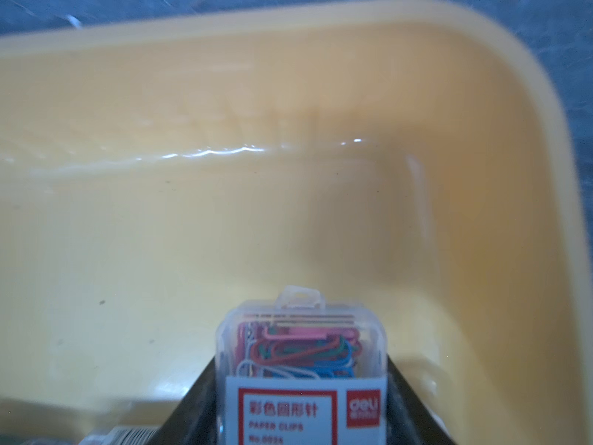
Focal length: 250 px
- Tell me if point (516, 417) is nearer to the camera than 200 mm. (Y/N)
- Y
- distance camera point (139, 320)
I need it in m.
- Its depth is about 0.149 m.
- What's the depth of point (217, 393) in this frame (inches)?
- It's 3.0 in away.
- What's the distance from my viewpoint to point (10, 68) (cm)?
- I'd say 9.8 cm.
